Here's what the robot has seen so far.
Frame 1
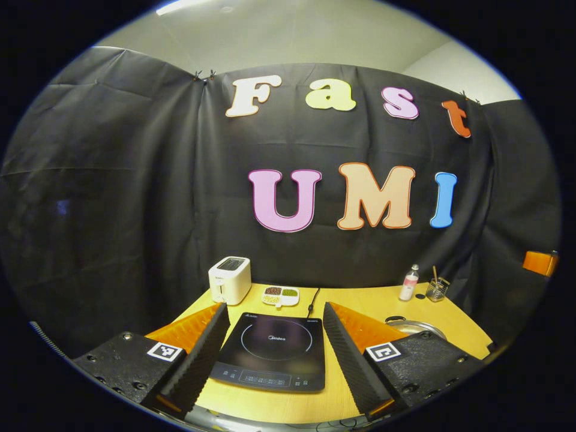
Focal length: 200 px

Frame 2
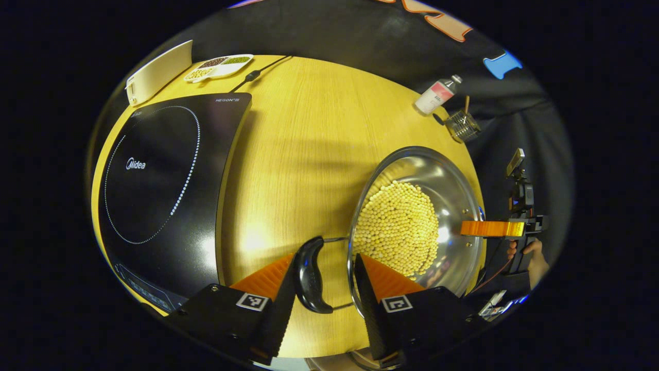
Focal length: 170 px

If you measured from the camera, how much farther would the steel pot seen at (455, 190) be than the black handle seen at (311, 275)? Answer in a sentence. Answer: Taking the black handle seen at (311, 275) as the reference, the steel pot seen at (455, 190) is farther away by 10.3 cm.
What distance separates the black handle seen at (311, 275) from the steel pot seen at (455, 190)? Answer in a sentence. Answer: distance from the black handle seen at (311, 275) to the steel pot seen at (455, 190) is roughly 25.4 cm
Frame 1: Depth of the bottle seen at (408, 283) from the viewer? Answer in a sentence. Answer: The bottle seen at (408, 283) is at a depth of 62.5 cm.
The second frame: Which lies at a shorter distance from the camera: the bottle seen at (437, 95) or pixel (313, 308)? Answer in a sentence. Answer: Of the bottle seen at (437, 95) and pixel (313, 308), the camera is closer to pixel (313, 308).
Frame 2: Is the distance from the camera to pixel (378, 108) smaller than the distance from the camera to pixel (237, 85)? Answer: No.
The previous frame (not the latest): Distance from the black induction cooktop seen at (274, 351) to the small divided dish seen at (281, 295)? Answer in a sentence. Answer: In the real scene, the small divided dish seen at (281, 295) and the black induction cooktop seen at (274, 351) are separated by 36.6 cm, point to point.
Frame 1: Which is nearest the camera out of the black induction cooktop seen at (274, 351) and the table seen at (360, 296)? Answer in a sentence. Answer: Measured from the camera, the closer of the black induction cooktop seen at (274, 351) and the table seen at (360, 296) is the black induction cooktop.
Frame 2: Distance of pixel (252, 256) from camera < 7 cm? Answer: No.
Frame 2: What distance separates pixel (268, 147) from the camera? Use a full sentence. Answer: The distance between the camera and pixel (268, 147) comes out to 20.3 cm.
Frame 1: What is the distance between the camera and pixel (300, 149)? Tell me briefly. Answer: Looking through the camera, pixel (300, 149) is about 76.3 cm away.
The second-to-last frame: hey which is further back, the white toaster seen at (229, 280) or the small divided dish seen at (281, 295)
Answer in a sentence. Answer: Of the white toaster seen at (229, 280) and the small divided dish seen at (281, 295), the one with the larger depth is the small divided dish.
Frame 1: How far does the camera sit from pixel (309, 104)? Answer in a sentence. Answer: From where the picture was taken, pixel (309, 104) is about 74.4 cm away.
